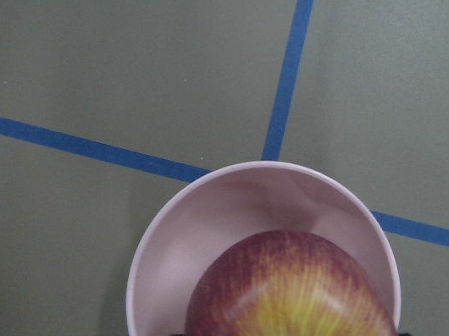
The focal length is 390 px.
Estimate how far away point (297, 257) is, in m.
0.156
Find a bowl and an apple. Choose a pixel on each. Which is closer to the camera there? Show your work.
Bowl: at (244, 200), depth ~ 21.3 cm
Apple: at (281, 283), depth ~ 14.8 cm
Compare the depths: 14.8 < 21.3
Closer to the camera: apple
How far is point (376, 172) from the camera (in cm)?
23.5
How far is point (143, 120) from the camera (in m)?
0.235
